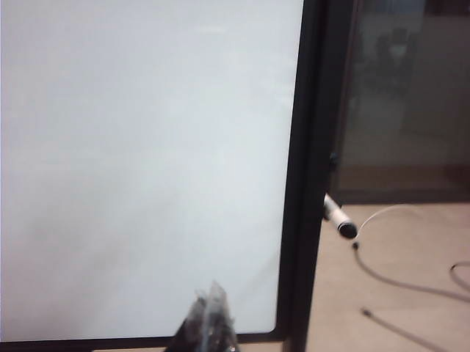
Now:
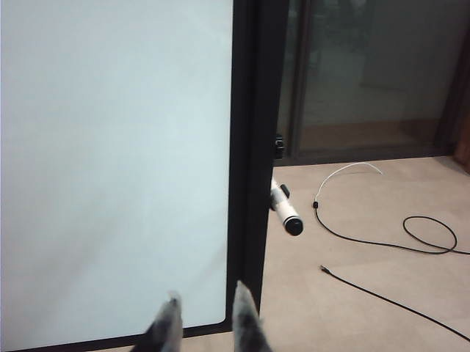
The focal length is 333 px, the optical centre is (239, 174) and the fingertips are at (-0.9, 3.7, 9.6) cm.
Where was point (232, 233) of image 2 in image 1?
[285, 241]
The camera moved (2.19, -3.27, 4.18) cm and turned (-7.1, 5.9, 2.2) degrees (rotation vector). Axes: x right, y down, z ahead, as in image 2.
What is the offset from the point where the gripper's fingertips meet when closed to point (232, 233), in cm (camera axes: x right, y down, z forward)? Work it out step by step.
Match in image 1: (285, 241)
Lens distortion: small
Without the rotation = (285, 241) rotated by (7.1, -5.9, -2.2) degrees = (252, 197)
Parallax in y = 197 - 233 = -36 px
Pixels from centre = 197 - 174 = 23 px
Depth = (focal length × move down - pixels from centre × move ahead) / parallax = (333 × (-3.27) - 23 × 4.18) / (-36) = (-1088.91 - 96.14) / (-36) = -1185.05 / (-36) = 32.9 cm
Right of the camera = (x - centre x) × depth / focal length = (232 - 239) × 32.9 / 333 = -0.7 cm
Down from the camera = (y - centre y) × depth / focal length = (233 - 174) × 32.9 / 333 = 5.8 cm
From the fingertips = (right, down, depth) - fingertips = (-0.7, 5.8, 32.9) - (-0.9, 3.7, 9.6) = (0.2, 2.1, 23.3) cm
Between the fingers? no
